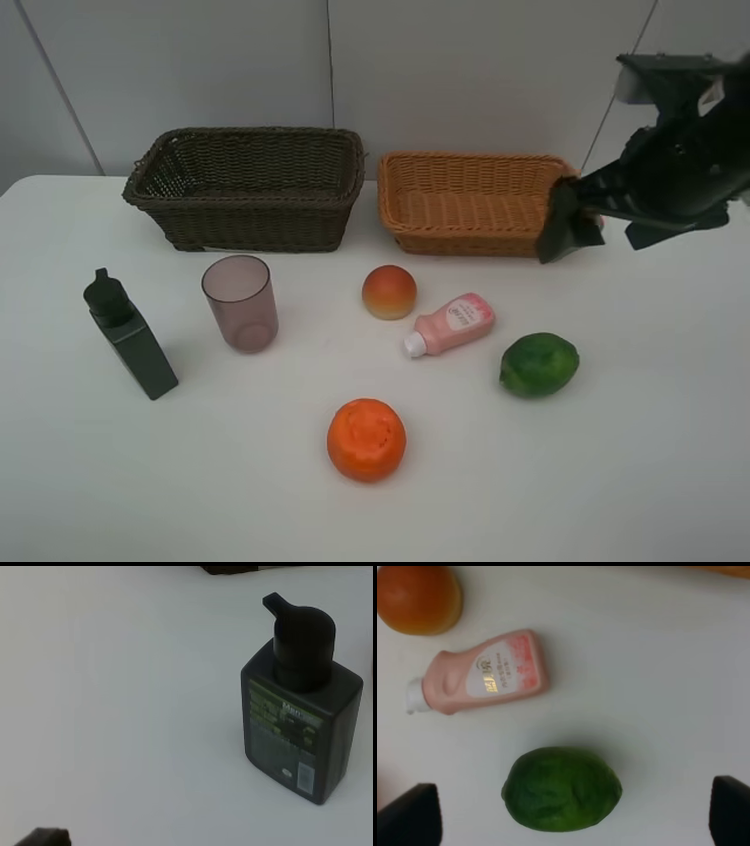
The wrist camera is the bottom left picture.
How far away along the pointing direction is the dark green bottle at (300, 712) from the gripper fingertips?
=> about 19.6 centimeters
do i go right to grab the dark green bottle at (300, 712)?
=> yep
